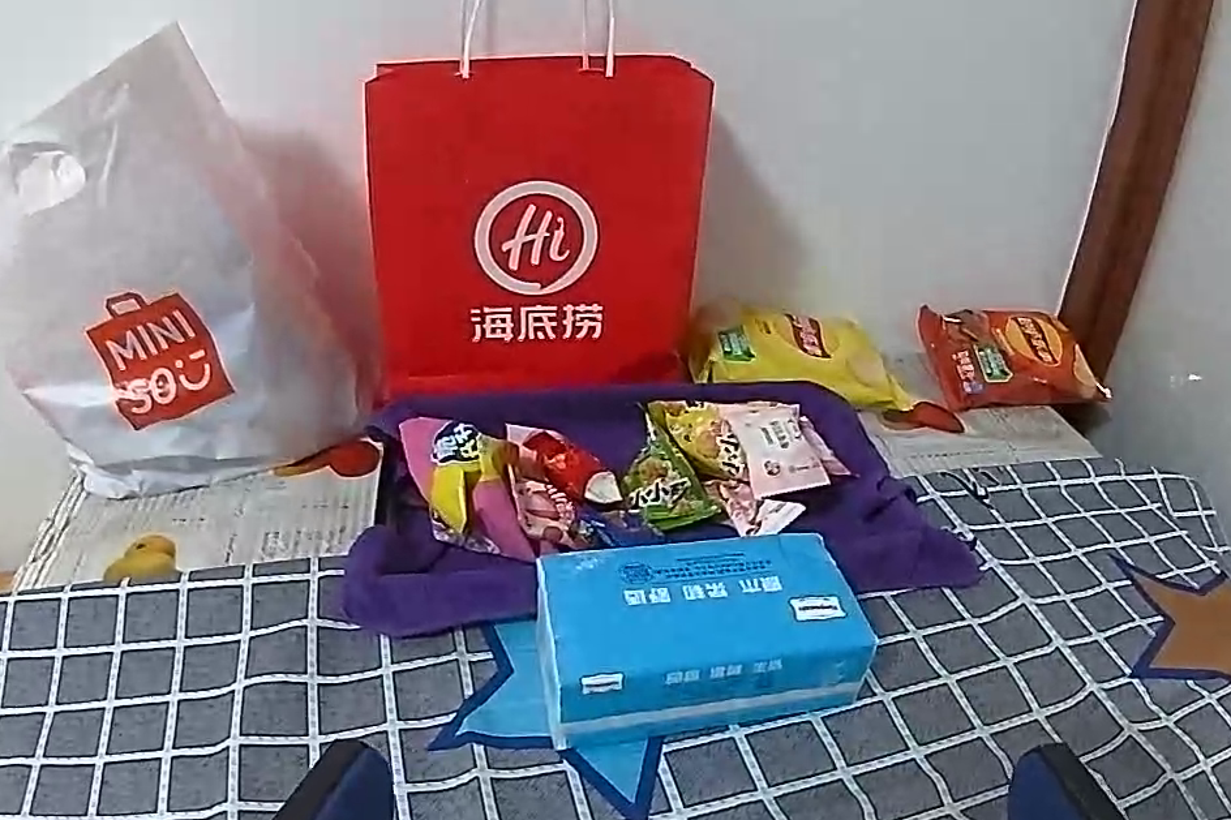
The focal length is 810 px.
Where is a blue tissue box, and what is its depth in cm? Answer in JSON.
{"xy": [711, 631], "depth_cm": 37.0}
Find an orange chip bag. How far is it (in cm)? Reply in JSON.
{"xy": [986, 353], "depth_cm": 71.4}
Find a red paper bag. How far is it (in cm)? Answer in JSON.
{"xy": [530, 189], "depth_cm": 49.1}
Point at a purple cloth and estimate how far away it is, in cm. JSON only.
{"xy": [406, 584], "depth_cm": 40.3}
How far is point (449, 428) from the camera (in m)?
0.468
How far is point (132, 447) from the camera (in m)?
0.465
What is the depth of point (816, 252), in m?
0.694
